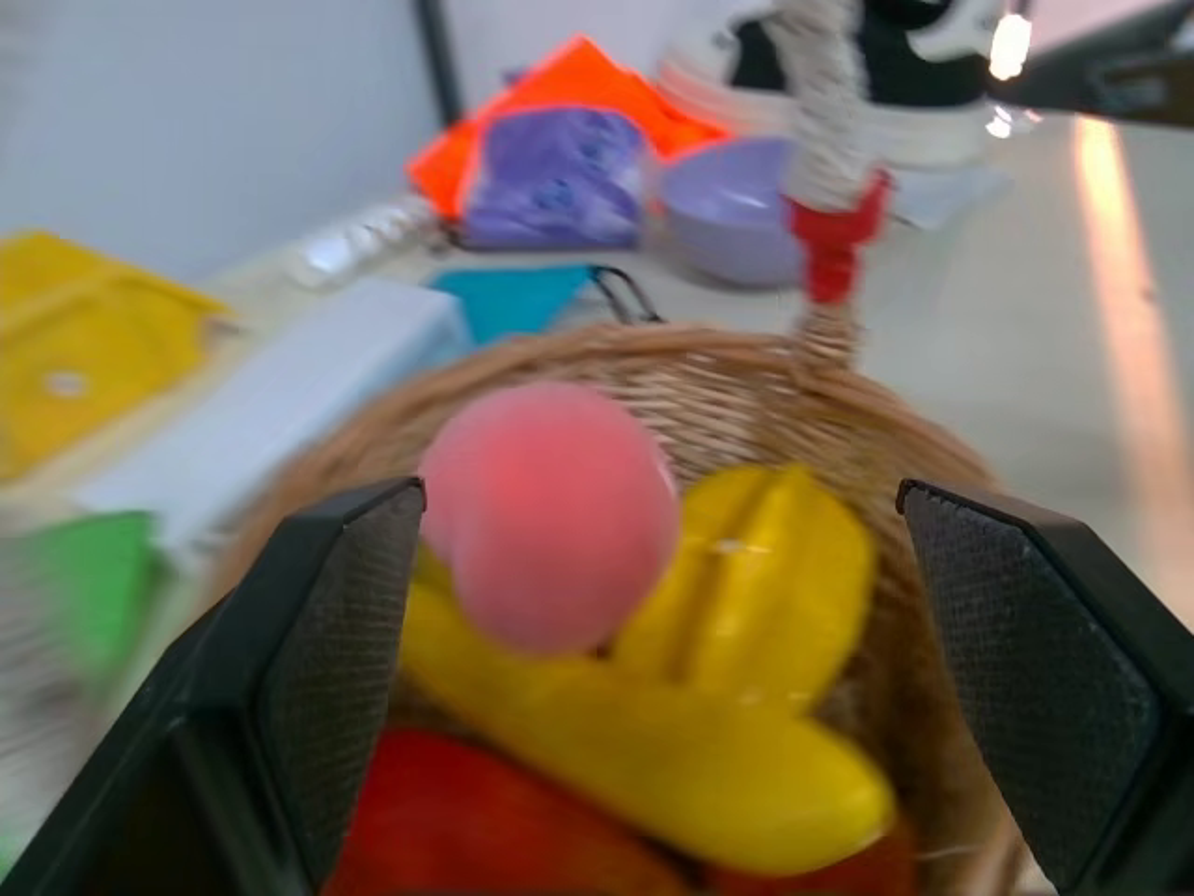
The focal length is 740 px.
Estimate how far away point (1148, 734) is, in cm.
5.9
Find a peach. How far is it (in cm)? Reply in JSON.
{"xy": [545, 516], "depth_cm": 17.1}
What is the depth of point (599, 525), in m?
0.175
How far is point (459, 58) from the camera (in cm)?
88.4
